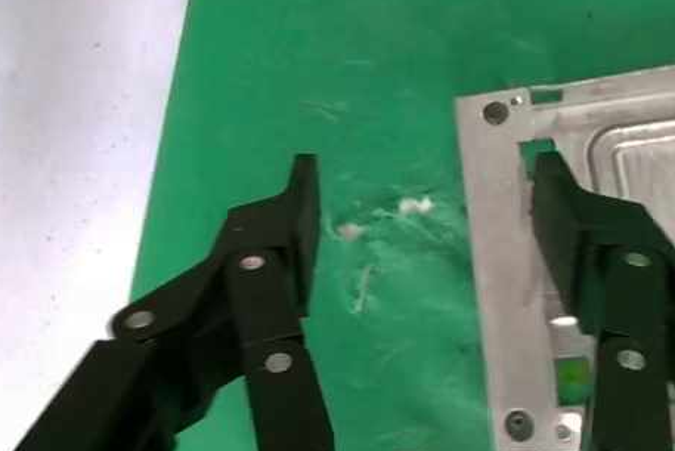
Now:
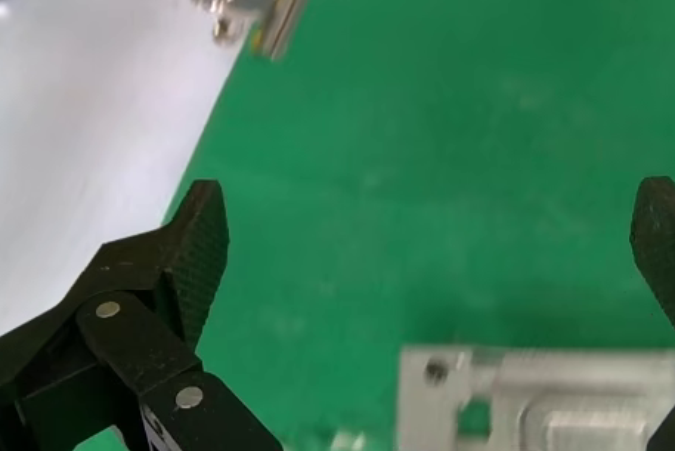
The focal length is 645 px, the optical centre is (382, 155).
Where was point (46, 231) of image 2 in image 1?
[73, 87]
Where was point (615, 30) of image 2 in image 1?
out of view
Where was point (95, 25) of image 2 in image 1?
out of view
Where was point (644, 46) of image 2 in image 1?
out of view
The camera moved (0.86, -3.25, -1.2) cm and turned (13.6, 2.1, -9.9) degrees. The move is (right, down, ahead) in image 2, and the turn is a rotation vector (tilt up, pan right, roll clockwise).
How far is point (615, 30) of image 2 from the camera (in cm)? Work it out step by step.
Match in image 1: out of view, so can't triangulate
Depth by eye ≈ 32.5 cm
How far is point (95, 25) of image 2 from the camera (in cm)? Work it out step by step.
Match in image 1: out of view, so can't triangulate
Depth by eye ≈ 53.6 cm
